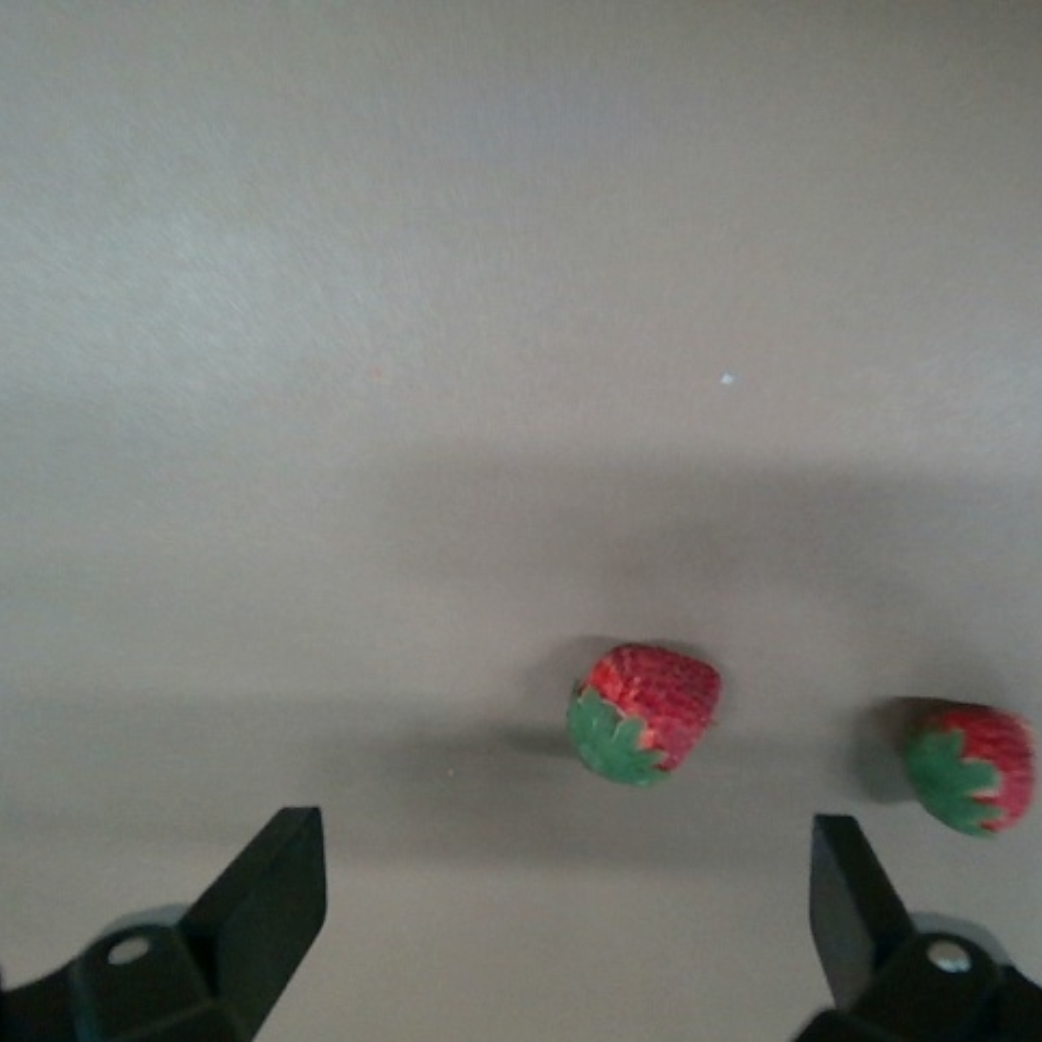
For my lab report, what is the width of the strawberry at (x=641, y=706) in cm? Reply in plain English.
To grasp the strawberry at (x=641, y=706), the gripper must open about 3.1 cm.

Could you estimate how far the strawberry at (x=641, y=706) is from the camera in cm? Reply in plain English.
The strawberry at (x=641, y=706) lies at roughly 18.7 cm from the camera.

